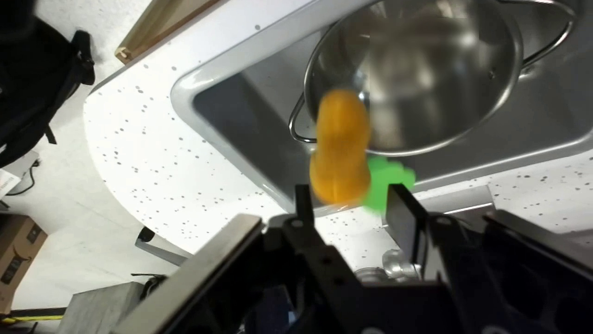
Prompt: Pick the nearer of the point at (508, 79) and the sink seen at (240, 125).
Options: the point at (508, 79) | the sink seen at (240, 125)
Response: the point at (508, 79)

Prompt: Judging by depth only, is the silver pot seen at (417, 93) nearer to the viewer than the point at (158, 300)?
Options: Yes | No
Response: No

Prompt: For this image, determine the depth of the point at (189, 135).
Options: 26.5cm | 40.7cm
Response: 26.5cm

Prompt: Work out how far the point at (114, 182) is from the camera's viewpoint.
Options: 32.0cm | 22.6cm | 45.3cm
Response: 32.0cm

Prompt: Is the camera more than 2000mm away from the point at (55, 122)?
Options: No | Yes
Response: No

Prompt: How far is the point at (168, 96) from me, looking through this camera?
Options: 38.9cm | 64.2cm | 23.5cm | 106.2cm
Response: 23.5cm

